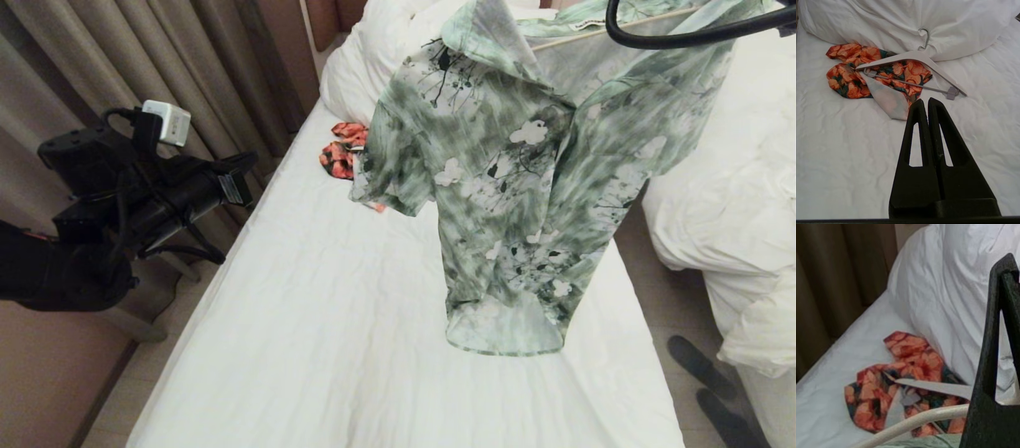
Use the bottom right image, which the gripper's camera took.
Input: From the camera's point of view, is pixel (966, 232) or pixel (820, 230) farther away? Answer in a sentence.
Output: Pixel (820, 230) lies farther out.
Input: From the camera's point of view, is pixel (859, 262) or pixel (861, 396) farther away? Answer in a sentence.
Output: Pixel (859, 262) lies farther out.
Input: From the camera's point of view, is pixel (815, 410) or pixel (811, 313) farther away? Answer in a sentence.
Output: Pixel (811, 313) lies farther out.
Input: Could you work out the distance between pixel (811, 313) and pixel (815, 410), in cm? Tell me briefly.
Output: About 91.0 centimeters, straight-line.
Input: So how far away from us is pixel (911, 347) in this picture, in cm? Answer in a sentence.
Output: It's about 117.1 centimeters away.
